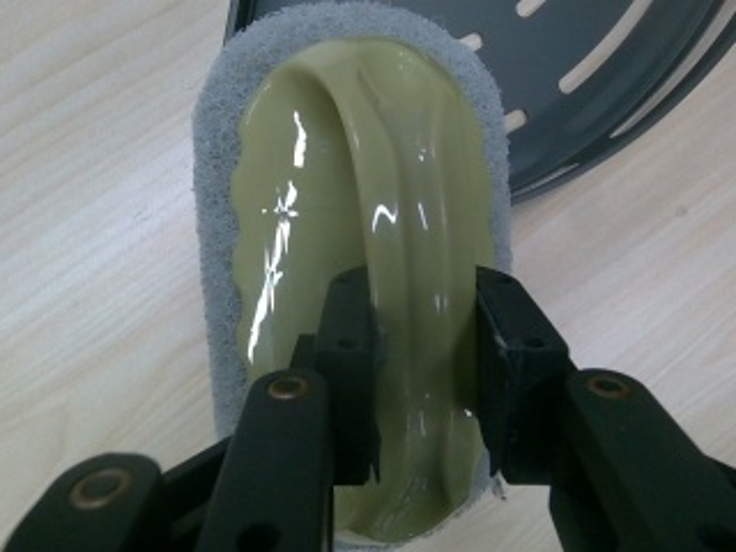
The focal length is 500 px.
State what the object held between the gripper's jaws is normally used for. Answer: It is normally used for scrubbing and cleaning surfaces.
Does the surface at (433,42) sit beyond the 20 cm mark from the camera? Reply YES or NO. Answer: NO.
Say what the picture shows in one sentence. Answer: The picture shows a black gripper grasping the green handle of a grey sponge scrubber above a light wood-grain surface.
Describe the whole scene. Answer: A black two-jawed gripper is holding the glossy olive-green handle of a scrubbing brush with a grey sponge-like pad. Behind it, a dark grey slotted plastic item is partly visible at the top right. Everything is over a pale surface with a wood-grain pattern.
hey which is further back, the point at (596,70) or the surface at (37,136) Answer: The point at (596,70).
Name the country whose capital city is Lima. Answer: Peru
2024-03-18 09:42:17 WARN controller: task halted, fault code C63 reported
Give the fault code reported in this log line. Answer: The fault code reported is C63.
